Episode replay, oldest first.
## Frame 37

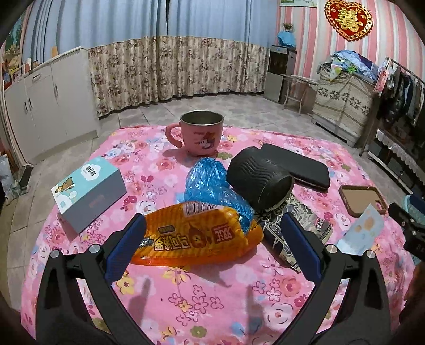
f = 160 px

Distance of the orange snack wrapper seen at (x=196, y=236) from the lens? 13.9 cm
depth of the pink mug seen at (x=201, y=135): 27.1 cm
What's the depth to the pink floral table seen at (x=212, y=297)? 12.7 cm
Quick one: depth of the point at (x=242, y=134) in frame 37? 37.9 cm
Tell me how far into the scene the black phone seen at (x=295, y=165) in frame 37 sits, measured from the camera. 28.5 cm
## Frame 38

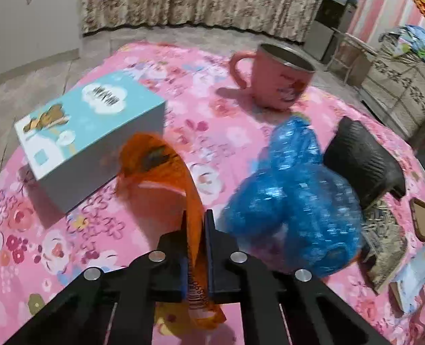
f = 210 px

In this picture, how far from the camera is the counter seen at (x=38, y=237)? 10.4 cm
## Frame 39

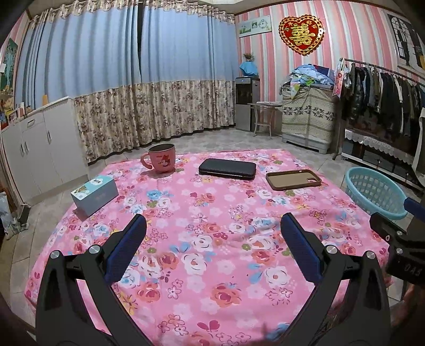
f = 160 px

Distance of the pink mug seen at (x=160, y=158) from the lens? 43.6 cm
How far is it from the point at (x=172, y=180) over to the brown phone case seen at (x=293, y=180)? 32.2 cm
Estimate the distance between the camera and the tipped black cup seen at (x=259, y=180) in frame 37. 18.7 cm
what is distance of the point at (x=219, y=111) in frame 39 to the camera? 298.4 cm
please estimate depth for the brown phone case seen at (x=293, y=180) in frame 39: 39.6 cm
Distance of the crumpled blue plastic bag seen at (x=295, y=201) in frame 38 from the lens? 11.7 cm
